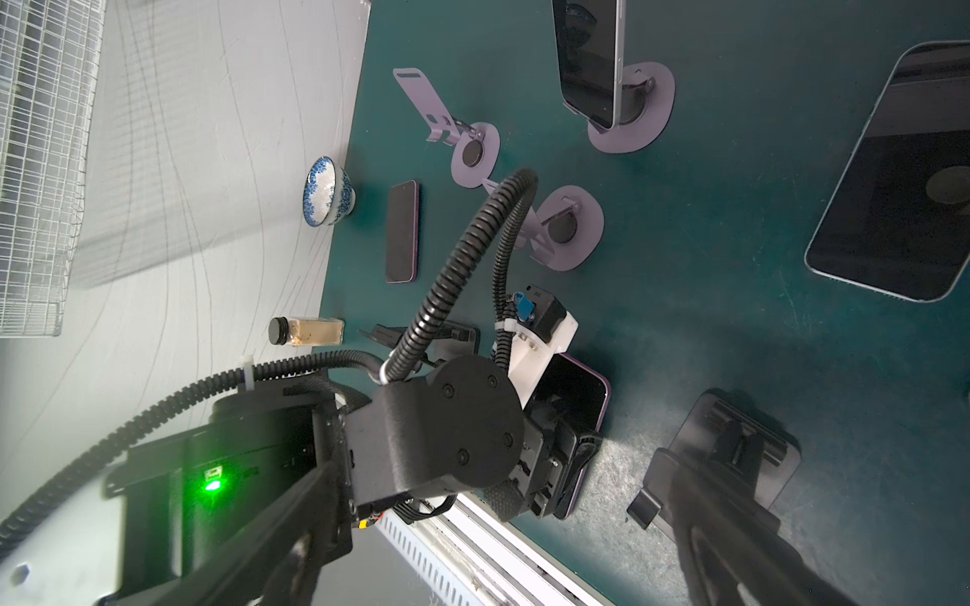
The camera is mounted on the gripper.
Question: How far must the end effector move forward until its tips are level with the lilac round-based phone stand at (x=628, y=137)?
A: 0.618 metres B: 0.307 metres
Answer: B

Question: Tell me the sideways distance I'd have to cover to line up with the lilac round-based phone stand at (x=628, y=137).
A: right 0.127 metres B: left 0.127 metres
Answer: A

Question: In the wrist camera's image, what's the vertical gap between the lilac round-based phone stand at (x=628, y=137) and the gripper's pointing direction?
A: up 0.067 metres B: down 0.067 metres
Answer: A

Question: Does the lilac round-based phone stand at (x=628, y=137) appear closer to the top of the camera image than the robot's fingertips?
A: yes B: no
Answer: A

